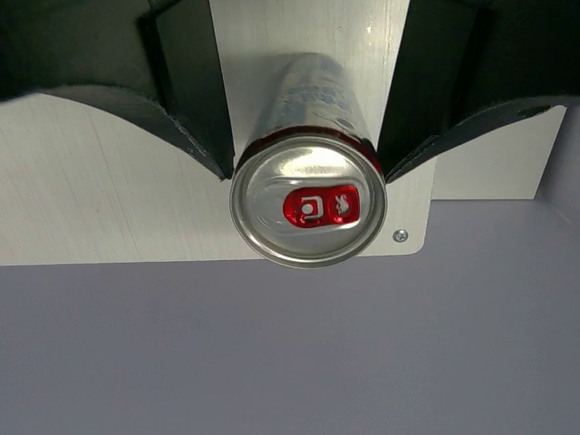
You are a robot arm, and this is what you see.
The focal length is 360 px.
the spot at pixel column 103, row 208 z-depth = 27.9 cm
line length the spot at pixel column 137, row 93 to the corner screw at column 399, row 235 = 25.3 cm
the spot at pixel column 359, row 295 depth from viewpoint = 44.3 cm
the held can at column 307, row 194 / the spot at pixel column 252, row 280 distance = 37.0 cm
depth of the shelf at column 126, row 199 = 27.4 cm
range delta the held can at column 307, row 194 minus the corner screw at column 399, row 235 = -16.7 cm
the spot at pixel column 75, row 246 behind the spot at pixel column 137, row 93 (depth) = 23.8 cm
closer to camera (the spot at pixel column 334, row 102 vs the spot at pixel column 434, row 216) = the spot at pixel column 334, row 102
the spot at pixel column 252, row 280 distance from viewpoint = 47.1 cm
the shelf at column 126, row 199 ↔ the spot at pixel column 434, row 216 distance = 49.6 cm
